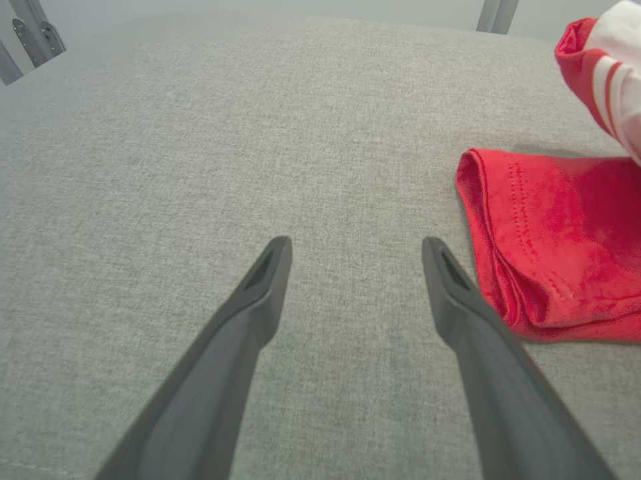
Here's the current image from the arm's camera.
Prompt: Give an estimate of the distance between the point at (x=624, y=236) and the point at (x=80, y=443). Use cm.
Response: Roughly 24.7 centimetres in a straight line.

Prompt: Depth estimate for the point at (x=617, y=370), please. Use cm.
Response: 12.6 centimetres.

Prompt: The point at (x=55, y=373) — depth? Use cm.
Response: It's 13.8 centimetres away.

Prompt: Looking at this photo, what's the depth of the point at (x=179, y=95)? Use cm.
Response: I'd say 24.4 centimetres.

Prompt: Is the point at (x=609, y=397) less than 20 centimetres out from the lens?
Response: yes

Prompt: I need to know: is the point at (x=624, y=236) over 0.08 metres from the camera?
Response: yes

